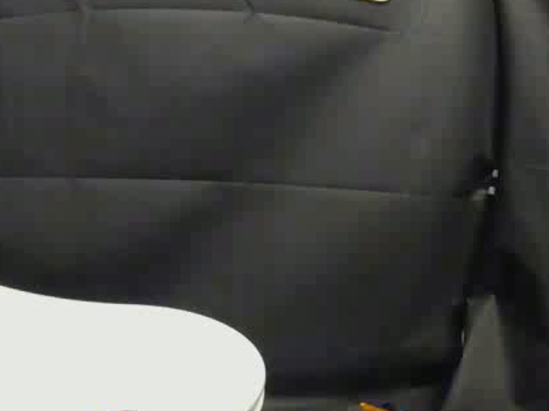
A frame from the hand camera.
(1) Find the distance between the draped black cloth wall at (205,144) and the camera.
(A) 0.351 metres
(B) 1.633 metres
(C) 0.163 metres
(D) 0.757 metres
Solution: (D) 0.757 metres
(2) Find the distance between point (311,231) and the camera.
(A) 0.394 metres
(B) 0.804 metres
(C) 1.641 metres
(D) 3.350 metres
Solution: (B) 0.804 metres
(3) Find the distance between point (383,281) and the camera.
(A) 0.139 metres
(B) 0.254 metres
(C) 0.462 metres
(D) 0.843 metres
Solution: (D) 0.843 metres
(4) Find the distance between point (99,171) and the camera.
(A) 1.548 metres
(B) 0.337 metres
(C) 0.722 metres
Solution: (C) 0.722 metres
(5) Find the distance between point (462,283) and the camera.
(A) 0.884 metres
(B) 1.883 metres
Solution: (A) 0.884 metres
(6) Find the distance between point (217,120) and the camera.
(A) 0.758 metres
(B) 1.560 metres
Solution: (A) 0.758 metres
